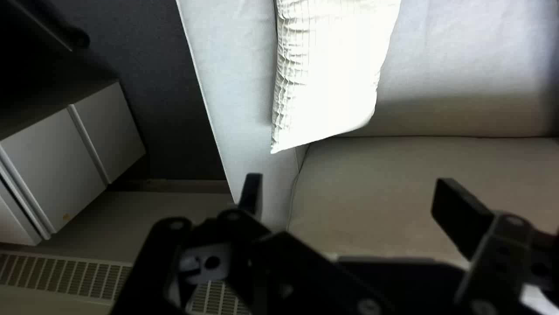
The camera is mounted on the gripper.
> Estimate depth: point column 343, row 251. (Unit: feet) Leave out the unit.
2
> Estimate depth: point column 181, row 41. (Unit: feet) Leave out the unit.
4
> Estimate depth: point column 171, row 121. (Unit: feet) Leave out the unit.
5
